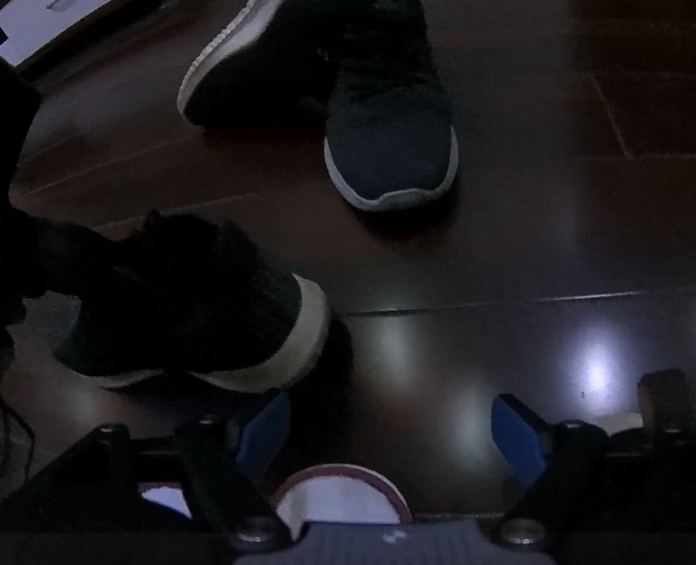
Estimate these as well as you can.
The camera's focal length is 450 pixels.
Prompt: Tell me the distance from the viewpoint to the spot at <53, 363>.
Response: ~353 millimeters

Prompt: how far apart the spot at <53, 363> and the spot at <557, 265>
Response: ~422 millimeters

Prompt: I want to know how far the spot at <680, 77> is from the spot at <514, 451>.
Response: ~422 millimeters

